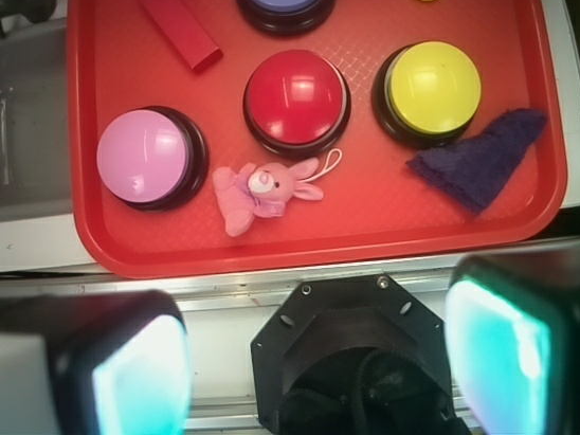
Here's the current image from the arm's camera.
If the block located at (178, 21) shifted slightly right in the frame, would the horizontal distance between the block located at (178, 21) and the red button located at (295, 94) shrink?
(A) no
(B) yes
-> B
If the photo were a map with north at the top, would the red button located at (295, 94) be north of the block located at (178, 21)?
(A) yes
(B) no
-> B
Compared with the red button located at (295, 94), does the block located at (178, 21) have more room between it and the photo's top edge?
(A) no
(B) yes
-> A
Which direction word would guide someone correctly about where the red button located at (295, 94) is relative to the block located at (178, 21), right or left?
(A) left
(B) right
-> B
